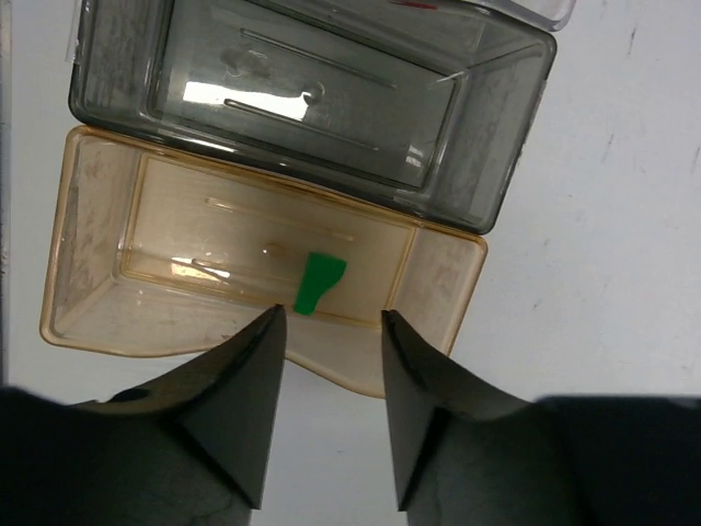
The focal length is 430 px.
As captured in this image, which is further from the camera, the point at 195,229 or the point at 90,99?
the point at 195,229

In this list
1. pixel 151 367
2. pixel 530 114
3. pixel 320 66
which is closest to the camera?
pixel 530 114

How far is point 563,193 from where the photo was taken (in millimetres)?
251

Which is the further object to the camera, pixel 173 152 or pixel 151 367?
pixel 151 367

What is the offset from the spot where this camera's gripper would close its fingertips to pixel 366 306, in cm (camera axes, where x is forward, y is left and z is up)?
(9.7, -1.6, -0.6)

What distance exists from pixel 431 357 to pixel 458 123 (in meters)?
0.161

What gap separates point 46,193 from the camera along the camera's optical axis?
202 mm

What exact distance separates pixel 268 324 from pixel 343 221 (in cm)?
11.5

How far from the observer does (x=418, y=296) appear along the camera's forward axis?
0.742ft

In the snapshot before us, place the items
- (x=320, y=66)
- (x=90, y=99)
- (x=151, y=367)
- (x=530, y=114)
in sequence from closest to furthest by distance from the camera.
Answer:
(x=90, y=99) < (x=530, y=114) < (x=320, y=66) < (x=151, y=367)

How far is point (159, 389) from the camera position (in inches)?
3.06

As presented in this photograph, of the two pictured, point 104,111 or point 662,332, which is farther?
point 662,332

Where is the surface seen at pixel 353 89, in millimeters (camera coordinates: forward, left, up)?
(211, -2, 87)

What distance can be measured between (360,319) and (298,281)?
4.4 cm

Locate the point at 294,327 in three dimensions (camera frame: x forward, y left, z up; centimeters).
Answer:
(22.7, 2.9, -3.2)

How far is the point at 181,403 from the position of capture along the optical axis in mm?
68

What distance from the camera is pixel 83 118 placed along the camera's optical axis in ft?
0.449

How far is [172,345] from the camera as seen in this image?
17.4 centimetres

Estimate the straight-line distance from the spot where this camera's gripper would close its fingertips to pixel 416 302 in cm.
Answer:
8.7

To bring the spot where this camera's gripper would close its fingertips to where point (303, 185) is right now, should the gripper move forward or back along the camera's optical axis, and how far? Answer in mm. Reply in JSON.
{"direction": "forward", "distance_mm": 32}

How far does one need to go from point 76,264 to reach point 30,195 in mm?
68

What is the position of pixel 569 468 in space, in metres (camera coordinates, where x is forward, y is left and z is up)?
(0.031, -0.016, -0.015)

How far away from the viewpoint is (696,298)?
29.3cm

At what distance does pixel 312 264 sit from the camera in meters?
0.217

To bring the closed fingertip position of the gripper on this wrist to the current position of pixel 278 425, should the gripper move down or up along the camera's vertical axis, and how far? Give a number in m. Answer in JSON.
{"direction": "down", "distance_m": 0.079}

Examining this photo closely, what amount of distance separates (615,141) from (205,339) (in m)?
0.250

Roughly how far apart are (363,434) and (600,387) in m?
0.172
